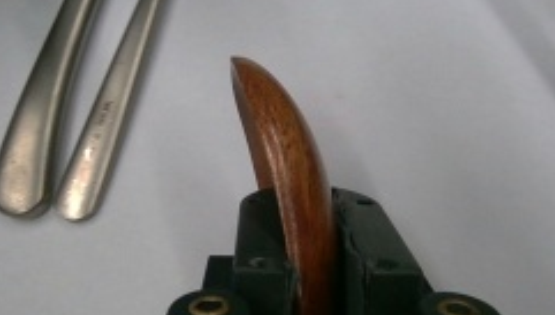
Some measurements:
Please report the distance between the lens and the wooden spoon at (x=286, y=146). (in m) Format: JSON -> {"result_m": 0.085}
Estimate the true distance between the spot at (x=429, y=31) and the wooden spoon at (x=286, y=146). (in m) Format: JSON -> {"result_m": 0.100}
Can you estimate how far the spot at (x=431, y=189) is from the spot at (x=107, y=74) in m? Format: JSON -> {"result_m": 0.106}
